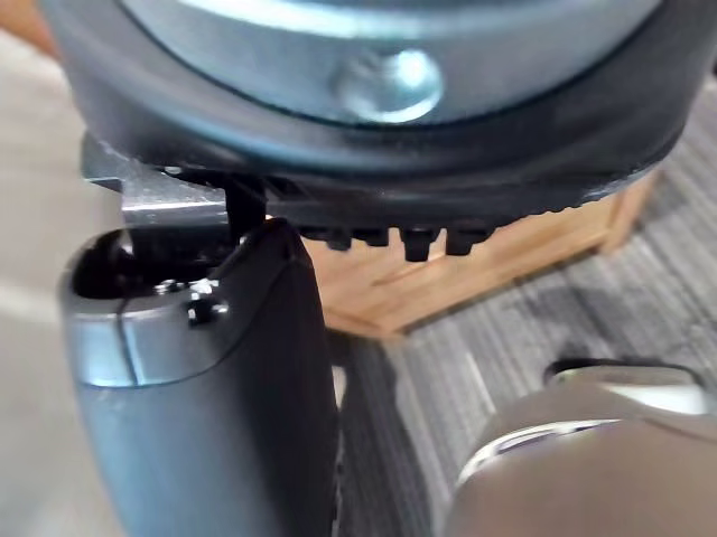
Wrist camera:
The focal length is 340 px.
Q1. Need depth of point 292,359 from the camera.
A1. 2.6 in.

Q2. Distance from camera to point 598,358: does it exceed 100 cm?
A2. no

